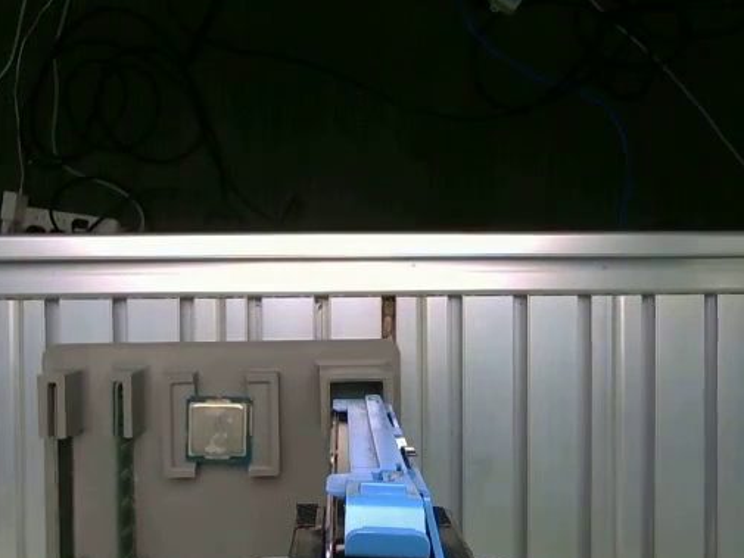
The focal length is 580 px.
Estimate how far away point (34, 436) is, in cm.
34.2
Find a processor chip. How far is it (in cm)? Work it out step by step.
Position in the image: (218, 420)
Edge pixels: (219, 398), (219, 461)
Span in pixels = 461 - 398 = 63 px
Physical span ≈ 3.6 cm
Depth = focal length · physical span / span in pixels = 580 · 3.6 / 63 = 33.1 cm
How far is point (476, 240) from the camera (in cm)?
34.9
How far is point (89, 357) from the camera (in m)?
0.33
